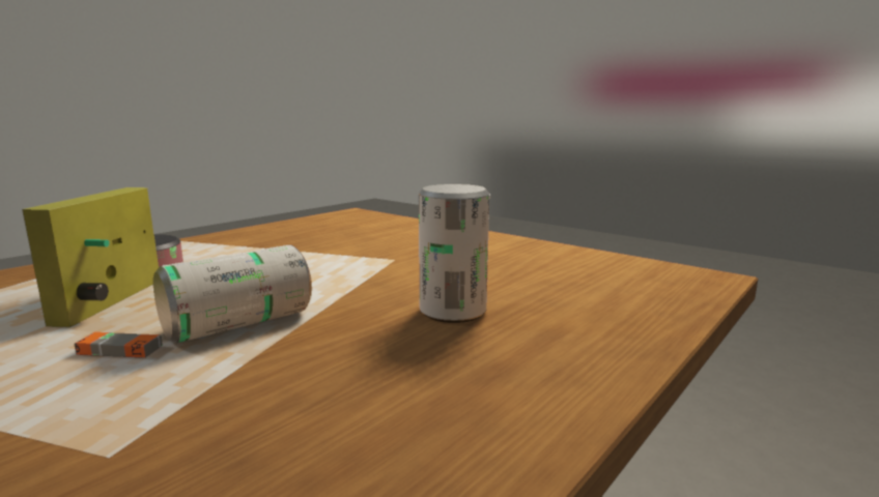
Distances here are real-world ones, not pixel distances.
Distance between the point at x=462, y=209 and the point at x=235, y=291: 20.6 cm
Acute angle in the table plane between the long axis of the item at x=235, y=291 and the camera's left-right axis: 40°
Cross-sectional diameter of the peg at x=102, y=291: 1.7 cm
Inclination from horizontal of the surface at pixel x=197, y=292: 63°
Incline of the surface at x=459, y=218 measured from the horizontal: 90°
